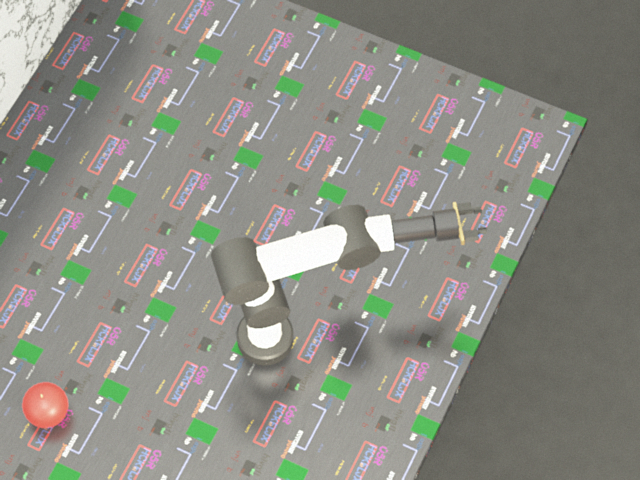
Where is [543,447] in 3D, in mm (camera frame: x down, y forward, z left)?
(449, 3887, -483)

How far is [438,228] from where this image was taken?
3.158m

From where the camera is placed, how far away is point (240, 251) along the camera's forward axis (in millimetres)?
3044

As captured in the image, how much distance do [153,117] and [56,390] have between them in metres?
0.633

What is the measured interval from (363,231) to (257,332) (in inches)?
11.07

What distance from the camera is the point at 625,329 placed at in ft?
13.171

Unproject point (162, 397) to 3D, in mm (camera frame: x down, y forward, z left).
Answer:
(289, 3299, 289)

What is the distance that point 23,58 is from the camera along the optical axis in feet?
11.654

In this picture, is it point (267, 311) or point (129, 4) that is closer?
point (267, 311)

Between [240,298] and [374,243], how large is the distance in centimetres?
26.3

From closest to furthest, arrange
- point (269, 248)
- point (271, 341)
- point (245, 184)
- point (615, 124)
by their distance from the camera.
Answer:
point (269, 248) < point (271, 341) < point (245, 184) < point (615, 124)

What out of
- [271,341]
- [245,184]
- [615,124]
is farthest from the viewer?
[615,124]

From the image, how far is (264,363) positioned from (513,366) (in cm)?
84.9

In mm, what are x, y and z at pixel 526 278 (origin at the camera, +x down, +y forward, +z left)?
(87, 4075, -468)

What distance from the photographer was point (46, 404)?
10.552 feet

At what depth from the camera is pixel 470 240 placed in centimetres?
315.8

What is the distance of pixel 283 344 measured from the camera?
130.22 inches

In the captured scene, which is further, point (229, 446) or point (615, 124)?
point (615, 124)

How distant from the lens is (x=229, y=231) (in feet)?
11.340

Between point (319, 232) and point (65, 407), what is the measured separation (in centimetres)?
56.7

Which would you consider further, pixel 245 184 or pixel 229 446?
pixel 245 184

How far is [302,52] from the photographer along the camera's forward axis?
143.47 inches

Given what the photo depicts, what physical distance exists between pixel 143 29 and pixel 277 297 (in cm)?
80.1
